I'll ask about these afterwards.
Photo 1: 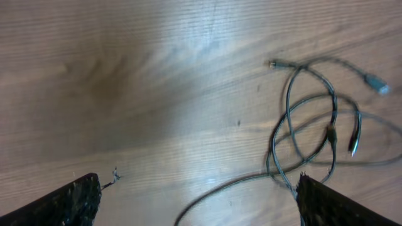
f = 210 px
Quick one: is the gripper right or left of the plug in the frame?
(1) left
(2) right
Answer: (1)
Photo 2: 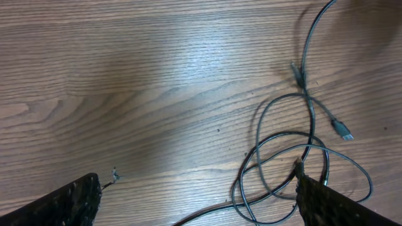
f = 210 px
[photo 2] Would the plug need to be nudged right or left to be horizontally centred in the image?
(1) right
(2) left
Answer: (2)
